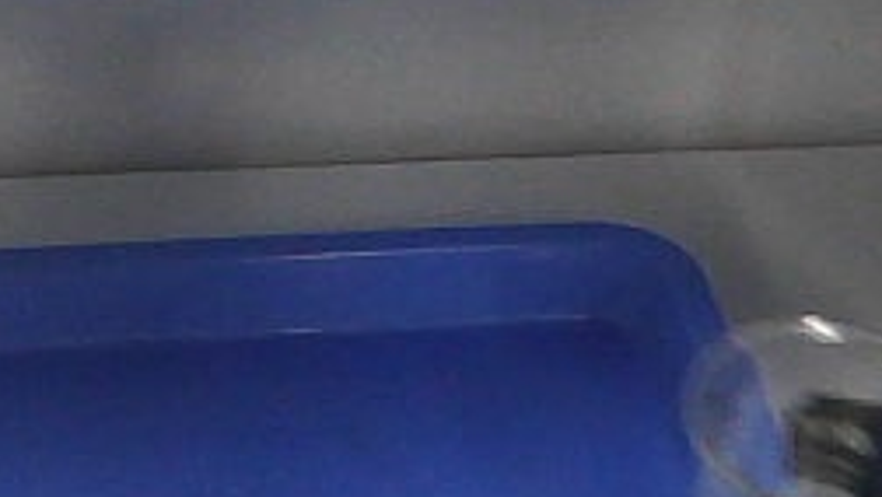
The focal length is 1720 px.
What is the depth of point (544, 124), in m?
0.772
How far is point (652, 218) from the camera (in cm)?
71.9
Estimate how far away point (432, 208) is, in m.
0.728
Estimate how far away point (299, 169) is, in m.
0.759
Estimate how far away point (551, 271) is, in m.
0.640
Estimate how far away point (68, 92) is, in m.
0.745
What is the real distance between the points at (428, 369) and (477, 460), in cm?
5.4
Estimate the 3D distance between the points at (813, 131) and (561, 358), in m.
0.210
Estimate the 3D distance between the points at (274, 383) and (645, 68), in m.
0.240
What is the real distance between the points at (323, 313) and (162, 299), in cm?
5.9
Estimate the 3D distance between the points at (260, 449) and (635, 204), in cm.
21.6
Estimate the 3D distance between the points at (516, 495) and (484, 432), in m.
0.032
